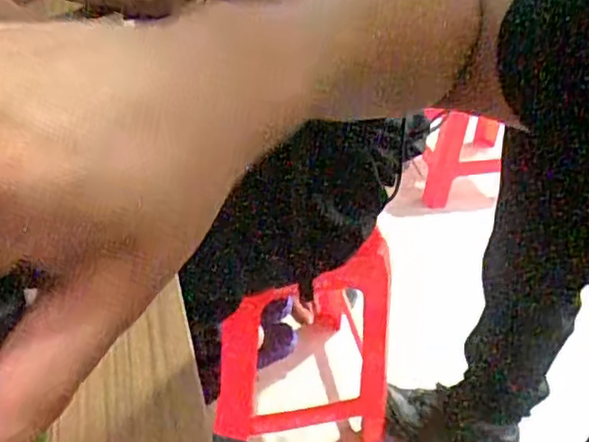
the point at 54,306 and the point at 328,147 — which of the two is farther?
the point at 328,147

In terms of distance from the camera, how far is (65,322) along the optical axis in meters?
0.15

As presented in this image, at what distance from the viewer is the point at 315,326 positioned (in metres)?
1.36

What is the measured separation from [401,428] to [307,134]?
63.7cm

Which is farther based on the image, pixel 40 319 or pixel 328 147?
pixel 328 147

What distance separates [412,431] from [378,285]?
0.33 metres

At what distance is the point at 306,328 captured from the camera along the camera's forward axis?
1.35 meters

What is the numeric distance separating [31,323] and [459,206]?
5.637ft

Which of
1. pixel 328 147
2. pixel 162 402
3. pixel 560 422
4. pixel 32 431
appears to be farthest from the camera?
pixel 560 422

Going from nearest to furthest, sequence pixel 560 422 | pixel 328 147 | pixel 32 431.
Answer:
pixel 32 431 → pixel 328 147 → pixel 560 422

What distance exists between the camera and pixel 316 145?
0.86m

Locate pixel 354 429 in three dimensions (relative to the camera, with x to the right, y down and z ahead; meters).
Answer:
(0.104, 0.374, 1.199)

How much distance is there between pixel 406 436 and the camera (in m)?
1.22

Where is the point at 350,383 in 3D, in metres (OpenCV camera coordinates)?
(0.115, 0.345, 1.416)

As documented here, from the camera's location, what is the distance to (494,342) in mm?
1137

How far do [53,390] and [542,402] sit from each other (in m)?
1.14

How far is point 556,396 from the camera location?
1.11 m

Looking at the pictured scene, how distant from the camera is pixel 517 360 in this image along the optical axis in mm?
1145

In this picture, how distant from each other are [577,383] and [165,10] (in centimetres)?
83.3

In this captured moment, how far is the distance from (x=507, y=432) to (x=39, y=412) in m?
1.18

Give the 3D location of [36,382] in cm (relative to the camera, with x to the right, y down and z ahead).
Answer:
(-6.1, 3.8, 15.0)

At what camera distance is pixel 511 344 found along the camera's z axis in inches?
44.55

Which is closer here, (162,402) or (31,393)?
(31,393)
